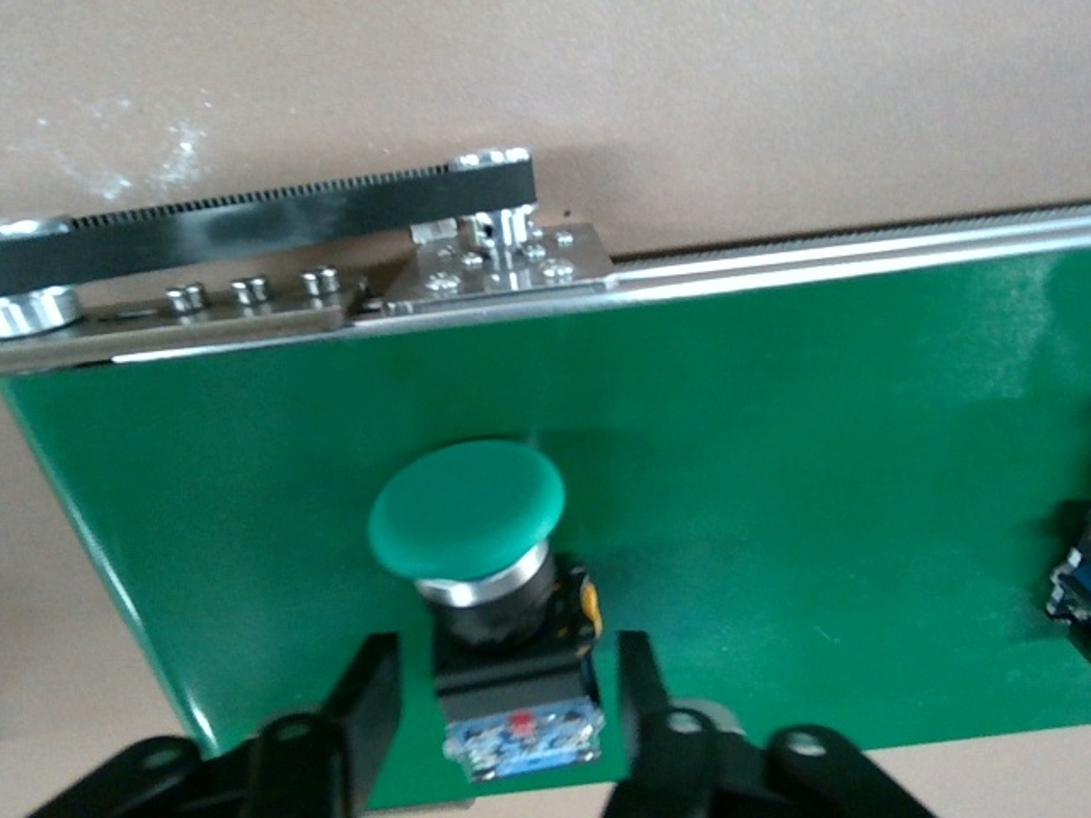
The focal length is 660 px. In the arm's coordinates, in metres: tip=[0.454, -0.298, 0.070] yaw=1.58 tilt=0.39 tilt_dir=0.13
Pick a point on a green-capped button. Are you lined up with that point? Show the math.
Green-capped button: pixel (474, 503)
Spot straight below the gripper: (509, 666)
Error right in the image ~ -0.006 m
Error up in the image ~ 0.054 m
Image right, in the arm's axes = (cos(yaw), sin(yaw)) = (cos(1.58), sin(1.58)) = (-0.009, 1.000)
Image up, in the arm's axes = (-sin(yaw), cos(yaw)) = (-1.000, -0.009)
Move = error right * image right + error up * image up = -0.006 * (-0.009, 1.000) + 0.054 * (-1.000, -0.009) = (-0.054, -0.006) m
Target = tip + move = (0.454, -0.298) + (-0.054, -0.006) = (0.400, -0.304) m
Length of the move = sqrt((-0.054)**2 + (-0.006)**2) = 0.054 m
Lined up (within 0.02 m)? 0.054 >= 0.02, so no
